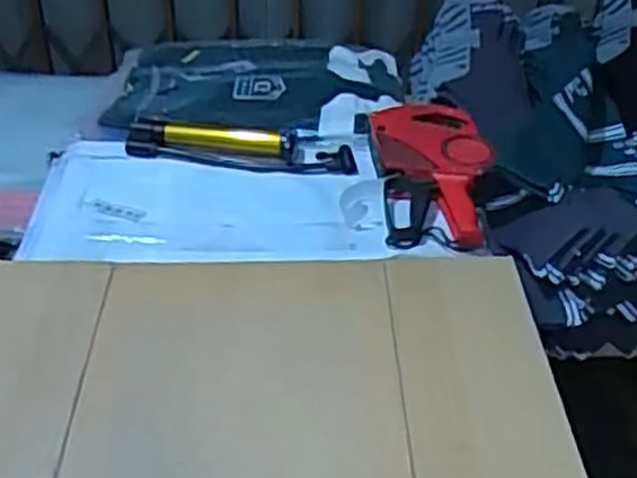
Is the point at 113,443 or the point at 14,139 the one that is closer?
the point at 113,443

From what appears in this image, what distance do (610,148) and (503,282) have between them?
15.63 inches

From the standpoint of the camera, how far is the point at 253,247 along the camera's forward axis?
83.1 centimetres

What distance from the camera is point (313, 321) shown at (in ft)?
2.35

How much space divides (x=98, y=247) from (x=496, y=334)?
1.293ft

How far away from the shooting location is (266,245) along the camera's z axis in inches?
32.83

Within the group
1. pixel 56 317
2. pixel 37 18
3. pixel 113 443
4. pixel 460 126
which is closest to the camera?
pixel 113 443

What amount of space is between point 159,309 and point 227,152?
0.26 metres

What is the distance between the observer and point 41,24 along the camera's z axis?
6.591 feet

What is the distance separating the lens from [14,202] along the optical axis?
38.68 inches

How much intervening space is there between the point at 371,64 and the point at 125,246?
0.50 m

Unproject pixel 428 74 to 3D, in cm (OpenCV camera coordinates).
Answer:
(15.1, -22.4, 113.0)

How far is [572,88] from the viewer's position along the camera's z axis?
3.171 ft

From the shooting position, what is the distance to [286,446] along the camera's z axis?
0.61m

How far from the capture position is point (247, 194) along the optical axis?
0.91 meters

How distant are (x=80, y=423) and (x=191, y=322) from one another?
0.428 ft

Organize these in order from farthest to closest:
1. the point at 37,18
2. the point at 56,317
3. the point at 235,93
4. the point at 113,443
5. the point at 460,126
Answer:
1. the point at 37,18
2. the point at 235,93
3. the point at 460,126
4. the point at 56,317
5. the point at 113,443

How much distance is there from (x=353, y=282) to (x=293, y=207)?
14.4cm

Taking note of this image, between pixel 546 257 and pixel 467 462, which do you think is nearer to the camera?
pixel 467 462

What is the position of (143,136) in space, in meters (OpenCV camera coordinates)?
(-0.195, -0.114, 0.937)

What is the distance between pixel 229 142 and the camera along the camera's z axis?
3.051 feet

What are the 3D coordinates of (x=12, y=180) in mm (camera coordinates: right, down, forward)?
(-394, -75, 1090)

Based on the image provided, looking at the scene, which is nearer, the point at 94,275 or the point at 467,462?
the point at 467,462
